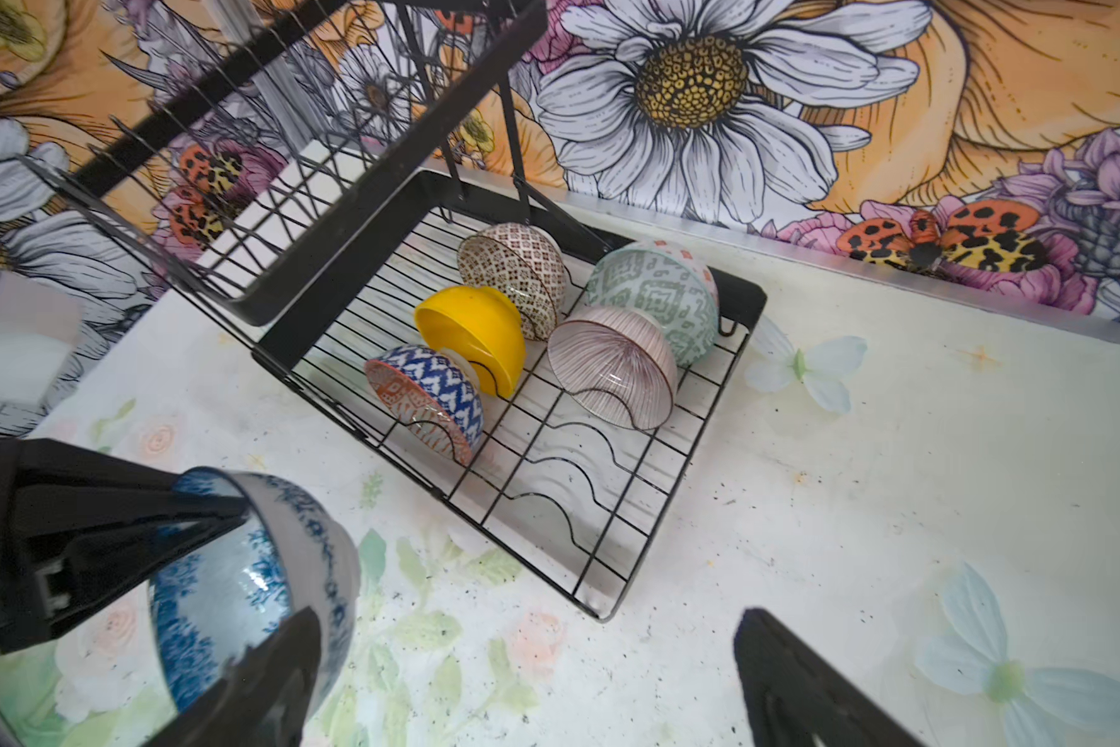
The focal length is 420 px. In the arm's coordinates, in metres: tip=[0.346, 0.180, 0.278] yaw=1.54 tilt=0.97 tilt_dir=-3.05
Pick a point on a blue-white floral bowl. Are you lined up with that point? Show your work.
Blue-white floral bowl: pixel (282, 564)
Going straight down, the gripper lands at: (584, 634)
Error right in the picture ≈ -0.097 m
Error up in the picture ≈ 0.022 m
Picture right, in the arm's axes = (cos(yaw), sin(yaw)) = (cos(1.54), sin(1.54)) = (0.031, 1.000)
Picture up, in the arm's axes = (-sin(yaw), cos(yaw)) = (-1.000, 0.031)
Move = error right · picture right + error up · picture up = -0.097 · (0.031, 1.000) + 0.022 · (-1.000, 0.031) = (-0.025, -0.096) m
New position = tip + move = (0.346, 0.180) + (-0.025, -0.096) = (0.321, 0.084) m
Length of the move = √((-0.025)² + (-0.096)²) = 0.099 m
Lined up (within 0.02 m)? 0.099 ≥ 0.02, so no
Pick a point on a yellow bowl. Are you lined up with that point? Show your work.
Yellow bowl: pixel (467, 319)
Going straight down, the gripper lands at: (584, 634)
Error right in the picture ≈ -0.074 m
Error up in the picture ≈ 0.207 m
Picture right, in the arm's axes = (cos(yaw), sin(yaw)) = (cos(1.54), sin(1.54)) = (0.031, 1.000)
Picture up, in the arm's axes = (-sin(yaw), cos(yaw)) = (-1.000, 0.031)
Move = error right · picture right + error up · picture up = -0.074 · (0.031, 1.000) + 0.207 · (-1.000, 0.031) = (-0.209, -0.068) m
New position = tip + move = (0.346, 0.180) + (-0.209, -0.068) = (0.137, 0.112) m
Length of the move = √((-0.209)² + (-0.068)²) = 0.220 m
Lined up (within 0.02 m)? 0.220 ≥ 0.02, so no
